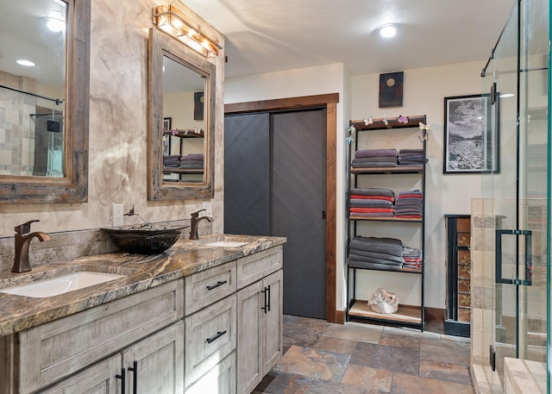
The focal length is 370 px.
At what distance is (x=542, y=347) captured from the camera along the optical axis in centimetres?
143

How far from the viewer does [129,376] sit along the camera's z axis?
1.28 m

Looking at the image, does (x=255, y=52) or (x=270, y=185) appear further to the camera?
(x=270, y=185)

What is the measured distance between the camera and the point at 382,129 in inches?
152

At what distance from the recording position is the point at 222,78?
9.80 feet

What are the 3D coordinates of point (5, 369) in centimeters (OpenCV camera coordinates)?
(-68, 43, 92)

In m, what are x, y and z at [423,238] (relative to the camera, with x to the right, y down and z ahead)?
(1.34, 0.38, 3.38)

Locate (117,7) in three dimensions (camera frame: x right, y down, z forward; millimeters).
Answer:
(-849, -1017, 1981)

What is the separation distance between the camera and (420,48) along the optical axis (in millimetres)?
3240

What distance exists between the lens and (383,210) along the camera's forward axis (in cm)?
350

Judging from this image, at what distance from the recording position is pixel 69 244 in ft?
5.63

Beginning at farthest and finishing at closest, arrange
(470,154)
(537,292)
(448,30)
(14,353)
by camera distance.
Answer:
(470,154), (448,30), (537,292), (14,353)

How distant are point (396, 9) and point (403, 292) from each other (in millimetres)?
2629

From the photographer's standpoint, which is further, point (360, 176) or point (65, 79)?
point (360, 176)

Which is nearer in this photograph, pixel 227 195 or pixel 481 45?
pixel 481 45

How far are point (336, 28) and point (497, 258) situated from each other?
1974 mm

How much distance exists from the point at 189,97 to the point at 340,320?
2482mm

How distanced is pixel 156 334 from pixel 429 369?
7.02ft

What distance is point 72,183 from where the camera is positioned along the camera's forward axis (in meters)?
1.71

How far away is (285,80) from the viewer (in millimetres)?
3830

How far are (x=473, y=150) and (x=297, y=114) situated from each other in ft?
5.74

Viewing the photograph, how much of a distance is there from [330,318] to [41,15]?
10.7ft

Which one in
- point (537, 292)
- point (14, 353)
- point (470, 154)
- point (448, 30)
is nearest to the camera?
point (14, 353)
